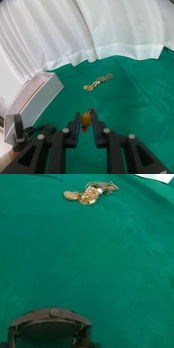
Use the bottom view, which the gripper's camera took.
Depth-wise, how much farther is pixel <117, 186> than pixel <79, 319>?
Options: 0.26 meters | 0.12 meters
0.26 meters
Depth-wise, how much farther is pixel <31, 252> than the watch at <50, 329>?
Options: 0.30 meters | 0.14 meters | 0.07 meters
0.07 meters
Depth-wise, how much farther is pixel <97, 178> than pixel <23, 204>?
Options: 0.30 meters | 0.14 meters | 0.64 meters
0.14 meters
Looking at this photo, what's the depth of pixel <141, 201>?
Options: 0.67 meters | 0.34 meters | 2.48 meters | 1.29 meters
0.34 meters
